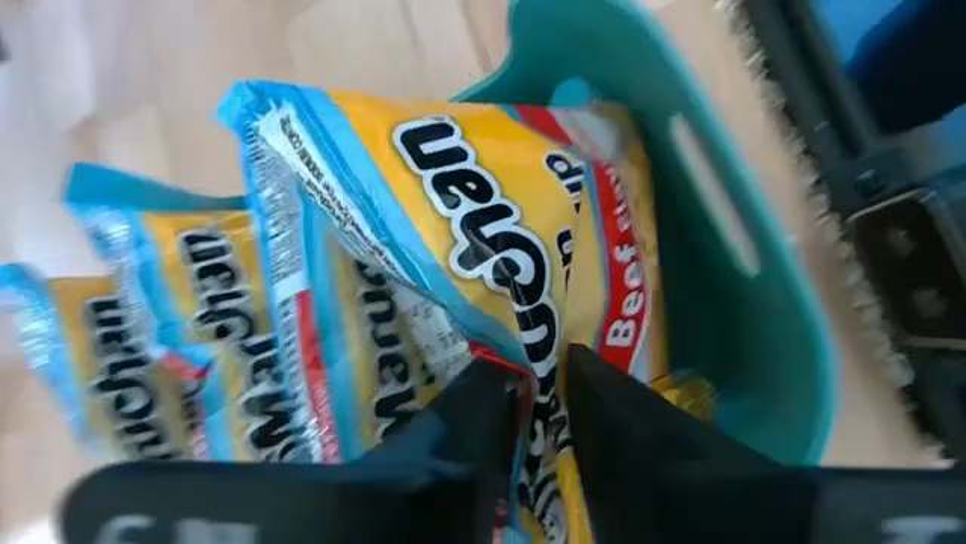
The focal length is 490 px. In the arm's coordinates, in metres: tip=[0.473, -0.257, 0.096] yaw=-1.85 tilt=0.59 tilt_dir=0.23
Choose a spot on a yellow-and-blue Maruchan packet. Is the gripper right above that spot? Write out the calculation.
Yellow-and-blue Maruchan packet: pixel (498, 257)
Going straight down, the gripper lands at: (532, 362)
Offset right in the image ≈ -0.001 m
Offset up in the image ≈ 0.019 m
Image right, in the arm's axes = (cos(yaw), sin(yaw)) = (cos(-1.85), sin(-1.85)) = (-0.276, -0.961)
Image up, in the arm's axes = (-sin(yaw), cos(yaw)) = (0.961, -0.276)
Move = offset right × image right + offset up × image up = -0.001 × (-0.276, -0.961) + 0.019 × (0.961, -0.276) = (0.019, -0.004) m
Goal = tip + move = (0.473, -0.257) + (0.019, -0.004) = (0.492, -0.261) m
Length of the move = √(0.019² + (-0.004)²) = 0.019 m
Lined up (within 0.02 m)? 0.019 < 0.02, so yes
